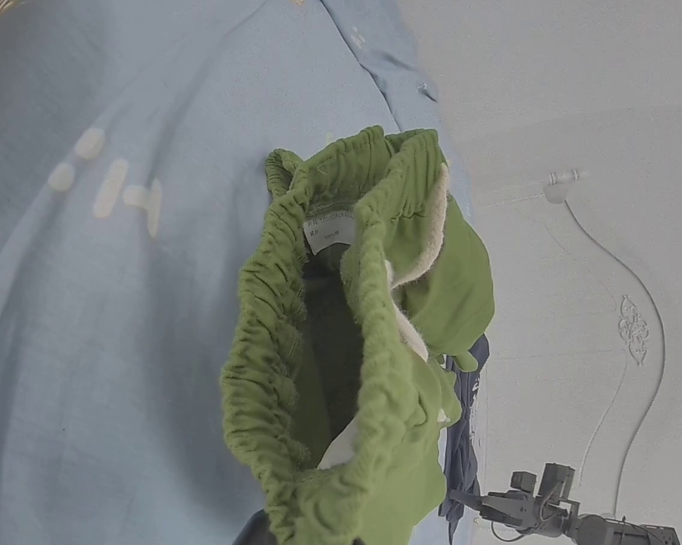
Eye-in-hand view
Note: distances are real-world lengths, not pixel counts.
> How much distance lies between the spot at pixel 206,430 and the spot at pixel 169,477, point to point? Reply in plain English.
Around 3 cm, point to point.
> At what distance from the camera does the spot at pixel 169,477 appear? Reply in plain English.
Roughly 9 cm.
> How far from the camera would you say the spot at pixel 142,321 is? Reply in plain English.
Maybe 11 cm.
